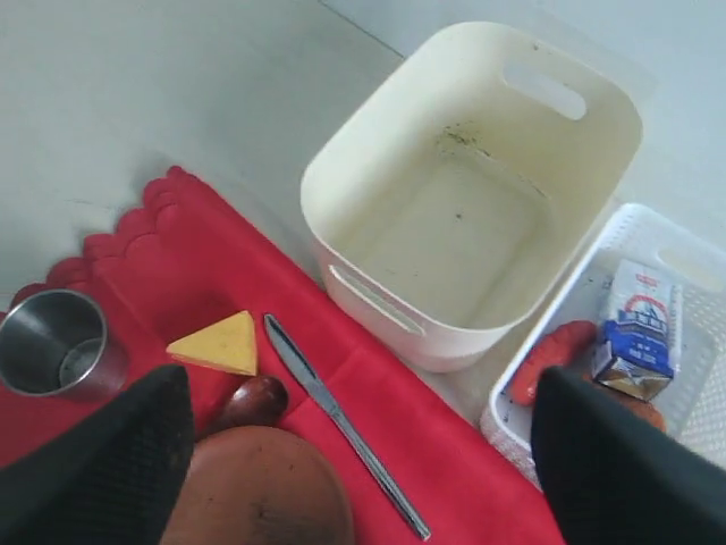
Prompt: 500 millimetres forward along the gripper axis — would that still leave it short of the white lattice basket at (680,261)?
Response: no

Prompt: what's the side-to-side gap from the fingers to the white lattice basket at (680,261)
(in mm)
Response: 258 millimetres to the right

